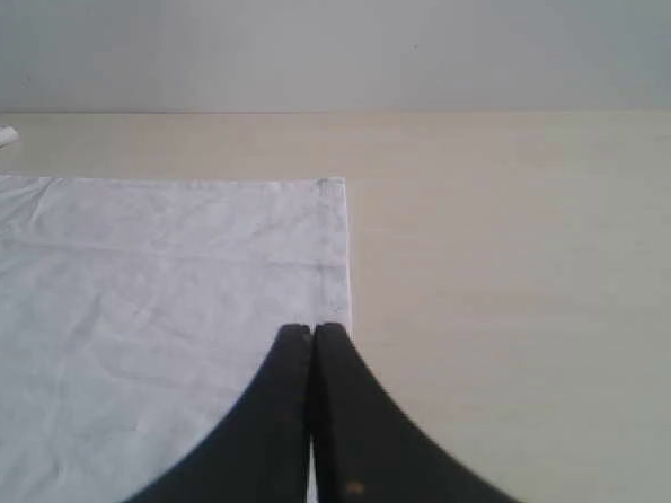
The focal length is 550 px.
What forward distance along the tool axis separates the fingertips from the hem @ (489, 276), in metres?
0.264 m.
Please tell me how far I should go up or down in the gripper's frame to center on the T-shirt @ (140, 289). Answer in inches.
4.6 in down.
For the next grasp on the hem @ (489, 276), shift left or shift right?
Right.
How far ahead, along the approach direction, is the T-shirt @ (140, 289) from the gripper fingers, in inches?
9.9 in.
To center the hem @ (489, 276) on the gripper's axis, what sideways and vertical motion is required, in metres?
0.135 m to the right, 0.115 m down.
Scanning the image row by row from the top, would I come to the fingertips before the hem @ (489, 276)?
No.
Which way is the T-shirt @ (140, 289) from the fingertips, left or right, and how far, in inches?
4.6 in to the left.
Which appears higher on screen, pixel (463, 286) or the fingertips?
Pixel (463, 286).
